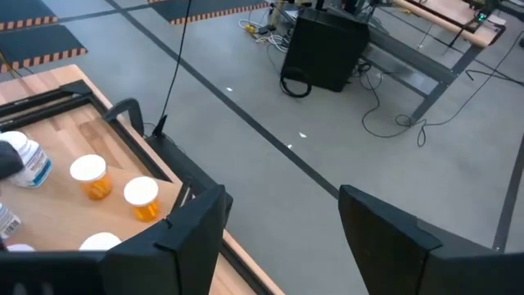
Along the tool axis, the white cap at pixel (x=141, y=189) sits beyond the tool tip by 9.3 inches.
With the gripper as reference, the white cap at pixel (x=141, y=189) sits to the left.
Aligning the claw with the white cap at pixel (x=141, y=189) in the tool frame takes 7.1 inches to the left and 5.1 inches down.
